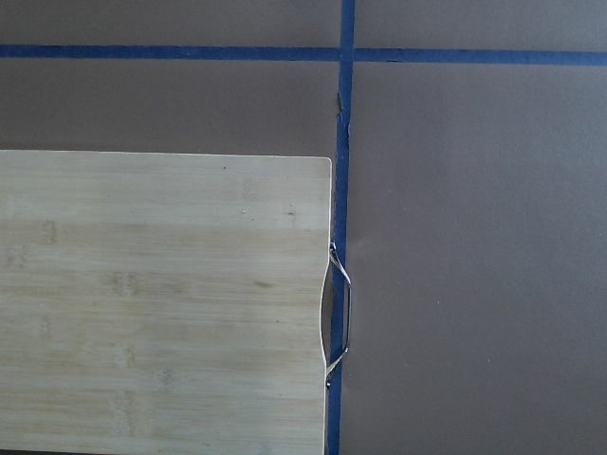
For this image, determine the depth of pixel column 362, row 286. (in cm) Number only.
35.0
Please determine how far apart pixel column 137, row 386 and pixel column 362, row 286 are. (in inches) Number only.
7.7
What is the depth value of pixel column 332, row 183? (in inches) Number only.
13.6
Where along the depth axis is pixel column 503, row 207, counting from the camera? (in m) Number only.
0.343
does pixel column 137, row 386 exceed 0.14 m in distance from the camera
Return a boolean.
True
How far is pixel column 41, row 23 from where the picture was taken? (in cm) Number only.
34.6
